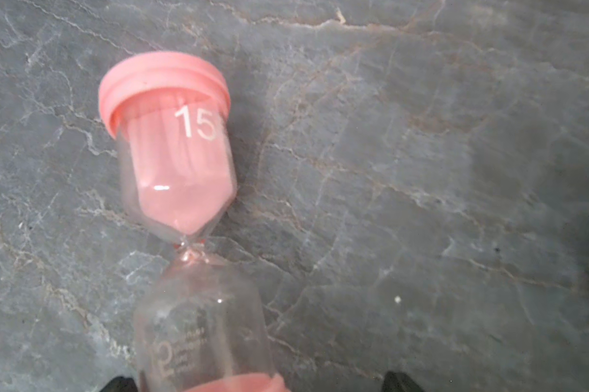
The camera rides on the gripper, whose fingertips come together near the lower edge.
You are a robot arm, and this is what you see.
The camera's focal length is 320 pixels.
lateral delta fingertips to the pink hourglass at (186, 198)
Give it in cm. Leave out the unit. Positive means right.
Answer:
-2.3
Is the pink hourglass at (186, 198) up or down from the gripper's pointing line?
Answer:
up
